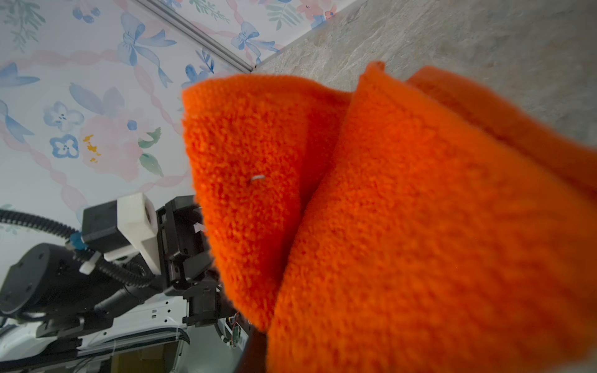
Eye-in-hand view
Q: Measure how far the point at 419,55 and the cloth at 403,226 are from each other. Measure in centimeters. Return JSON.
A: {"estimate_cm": 44}
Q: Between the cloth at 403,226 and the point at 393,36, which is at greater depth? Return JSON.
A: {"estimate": "point at 393,36"}
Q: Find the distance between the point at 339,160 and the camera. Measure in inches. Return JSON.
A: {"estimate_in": 3}
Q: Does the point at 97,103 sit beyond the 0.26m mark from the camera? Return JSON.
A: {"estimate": true}
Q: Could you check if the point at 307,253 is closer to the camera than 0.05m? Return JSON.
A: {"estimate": false}
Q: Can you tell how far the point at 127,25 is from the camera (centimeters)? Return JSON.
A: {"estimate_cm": 66}
